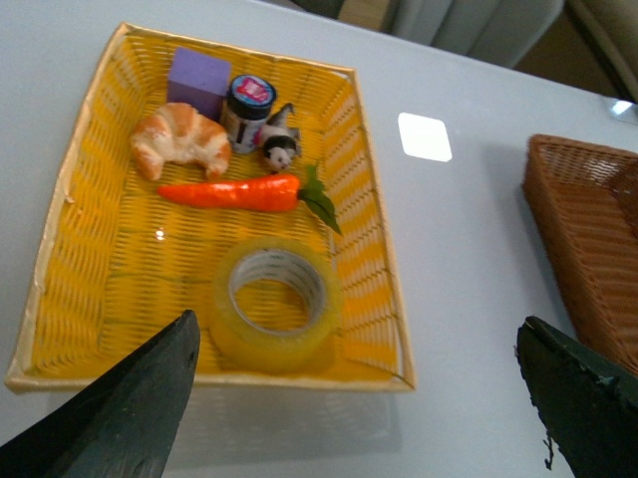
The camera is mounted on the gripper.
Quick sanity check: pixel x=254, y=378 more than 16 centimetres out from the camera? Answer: Yes
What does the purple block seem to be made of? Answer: Foam or painted wood
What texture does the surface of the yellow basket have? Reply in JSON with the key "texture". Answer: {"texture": "woven"}
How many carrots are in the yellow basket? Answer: Just one
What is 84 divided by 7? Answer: 84 divided by 7 is 12.
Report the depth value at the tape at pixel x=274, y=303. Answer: 38.8 centimetres
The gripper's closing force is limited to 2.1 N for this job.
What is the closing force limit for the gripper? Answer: The closing force limit is 2.1 N.
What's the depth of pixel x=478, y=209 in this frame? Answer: 55.0 centimetres
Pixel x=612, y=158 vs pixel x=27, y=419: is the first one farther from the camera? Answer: Yes
